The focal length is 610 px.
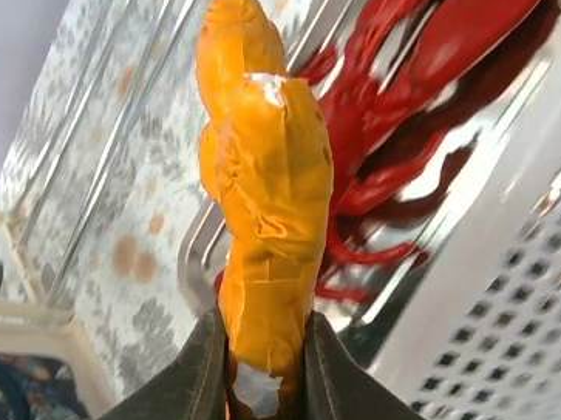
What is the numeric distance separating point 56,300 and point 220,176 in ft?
1.798

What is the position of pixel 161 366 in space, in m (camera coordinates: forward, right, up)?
(0.478, -0.095, -0.126)

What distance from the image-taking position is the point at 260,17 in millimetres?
136

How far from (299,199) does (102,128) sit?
566 mm

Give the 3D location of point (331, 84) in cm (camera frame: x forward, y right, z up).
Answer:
(36.2, 3.0, 7.3)

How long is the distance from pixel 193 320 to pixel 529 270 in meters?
0.313

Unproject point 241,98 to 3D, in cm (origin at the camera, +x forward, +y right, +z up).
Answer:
(10.9, -0.7, 2.0)

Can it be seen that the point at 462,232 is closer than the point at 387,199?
Yes

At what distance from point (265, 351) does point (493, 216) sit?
0.106m

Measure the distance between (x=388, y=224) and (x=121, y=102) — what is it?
0.371m

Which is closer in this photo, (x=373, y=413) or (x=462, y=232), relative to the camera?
(x=373, y=413)

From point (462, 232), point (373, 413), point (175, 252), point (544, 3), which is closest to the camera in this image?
point (373, 413)

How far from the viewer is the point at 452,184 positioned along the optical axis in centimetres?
32.6

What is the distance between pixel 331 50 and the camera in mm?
400

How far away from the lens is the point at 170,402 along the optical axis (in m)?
0.088

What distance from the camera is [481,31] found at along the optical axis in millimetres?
311

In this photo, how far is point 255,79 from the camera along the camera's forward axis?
112mm

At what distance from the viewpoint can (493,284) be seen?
0.194m

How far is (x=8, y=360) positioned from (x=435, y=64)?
1.302 ft

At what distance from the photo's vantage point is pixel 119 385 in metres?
0.516

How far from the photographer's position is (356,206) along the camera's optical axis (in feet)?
1.110

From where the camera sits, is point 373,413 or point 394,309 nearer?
point 373,413

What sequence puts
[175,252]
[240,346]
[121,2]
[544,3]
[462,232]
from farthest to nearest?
1. [121,2]
2. [175,252]
3. [544,3]
4. [462,232]
5. [240,346]
